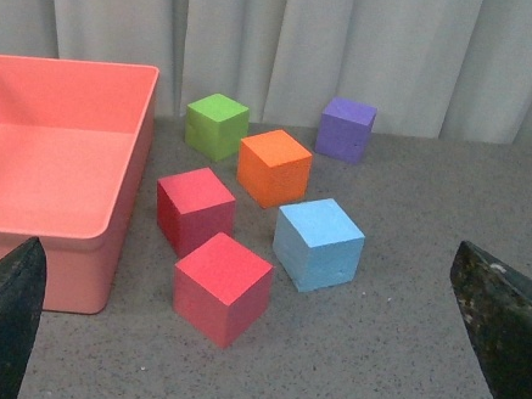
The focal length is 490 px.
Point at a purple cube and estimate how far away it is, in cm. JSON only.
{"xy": [348, 121], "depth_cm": 62.4}
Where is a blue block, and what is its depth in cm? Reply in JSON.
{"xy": [318, 242], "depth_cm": 43.0}
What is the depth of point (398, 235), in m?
0.535
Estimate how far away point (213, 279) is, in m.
0.389
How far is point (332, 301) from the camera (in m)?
0.451
